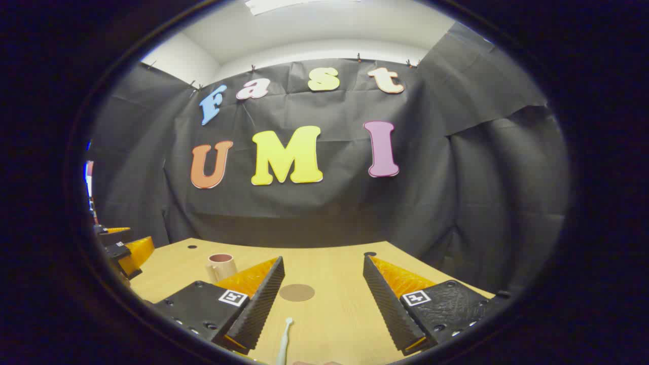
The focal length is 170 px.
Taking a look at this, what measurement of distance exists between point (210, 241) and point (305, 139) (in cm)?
85.9

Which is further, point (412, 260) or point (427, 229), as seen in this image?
point (427, 229)

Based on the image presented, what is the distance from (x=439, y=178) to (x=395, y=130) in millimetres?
366

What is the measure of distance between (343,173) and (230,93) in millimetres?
1018

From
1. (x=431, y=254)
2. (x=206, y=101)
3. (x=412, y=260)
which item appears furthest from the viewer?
(x=206, y=101)

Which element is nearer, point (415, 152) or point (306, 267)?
point (306, 267)

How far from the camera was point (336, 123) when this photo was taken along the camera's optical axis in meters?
0.766

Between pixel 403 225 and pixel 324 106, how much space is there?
833mm

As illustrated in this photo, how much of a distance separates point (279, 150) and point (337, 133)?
305mm

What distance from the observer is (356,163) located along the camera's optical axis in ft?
2.381

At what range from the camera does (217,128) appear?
78.9 centimetres

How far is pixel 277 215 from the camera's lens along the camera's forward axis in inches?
29.20

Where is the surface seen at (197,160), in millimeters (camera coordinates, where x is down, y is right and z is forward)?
(-181, -791, 758)

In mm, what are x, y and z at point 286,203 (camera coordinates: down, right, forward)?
(86, -186, 743)

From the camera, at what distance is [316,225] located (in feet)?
2.455

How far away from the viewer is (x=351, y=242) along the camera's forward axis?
0.761 metres

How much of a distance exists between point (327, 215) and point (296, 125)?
0.537 meters

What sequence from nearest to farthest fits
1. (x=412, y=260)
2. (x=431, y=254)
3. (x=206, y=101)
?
(x=412, y=260) < (x=431, y=254) < (x=206, y=101)

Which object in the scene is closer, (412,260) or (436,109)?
(412,260)

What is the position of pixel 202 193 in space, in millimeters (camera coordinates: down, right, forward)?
(43, -708, 731)

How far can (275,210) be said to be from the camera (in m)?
0.743

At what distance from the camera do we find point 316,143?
0.754 m

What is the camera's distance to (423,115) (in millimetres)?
726
